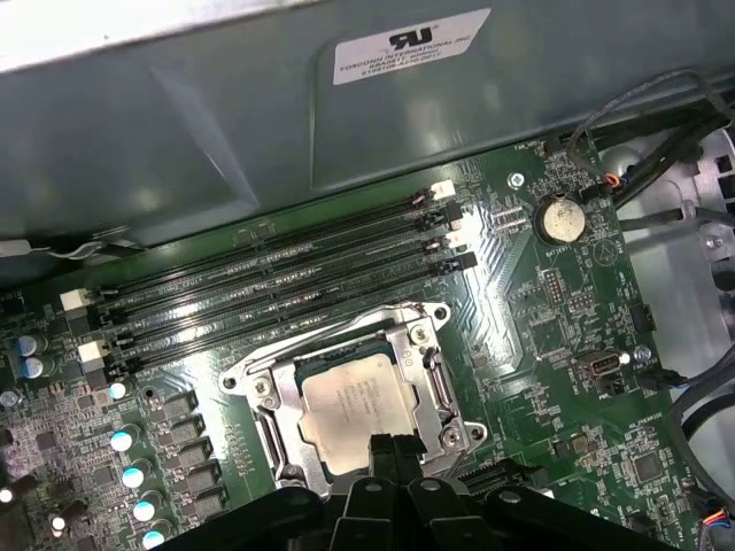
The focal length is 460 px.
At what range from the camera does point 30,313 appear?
18.1 centimetres

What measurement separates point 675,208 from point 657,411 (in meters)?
0.10

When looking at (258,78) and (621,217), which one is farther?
(621,217)

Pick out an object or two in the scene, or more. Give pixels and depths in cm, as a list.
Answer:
- coin battery (558,218): 20.3 cm
- cpu cover (427,365): 19.4 cm

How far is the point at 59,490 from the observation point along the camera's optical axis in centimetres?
17.9

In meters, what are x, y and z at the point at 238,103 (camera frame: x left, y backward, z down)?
(0.025, -0.091, -0.035)

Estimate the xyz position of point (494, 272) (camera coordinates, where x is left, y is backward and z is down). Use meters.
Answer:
(-0.058, -0.205, -0.004)

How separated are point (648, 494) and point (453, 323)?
12.5cm

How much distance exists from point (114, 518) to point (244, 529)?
0.13 m

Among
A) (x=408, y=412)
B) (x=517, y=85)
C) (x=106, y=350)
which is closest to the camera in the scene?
(x=517, y=85)

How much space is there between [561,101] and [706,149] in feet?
0.38

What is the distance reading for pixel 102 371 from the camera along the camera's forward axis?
16.6cm

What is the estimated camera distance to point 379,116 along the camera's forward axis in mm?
123

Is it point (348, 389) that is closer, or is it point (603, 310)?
point (348, 389)

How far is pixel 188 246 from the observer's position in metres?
0.19

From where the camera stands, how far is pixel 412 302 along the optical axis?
0.647ft

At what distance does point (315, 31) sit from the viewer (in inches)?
2.91

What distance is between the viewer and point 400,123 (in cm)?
13.6
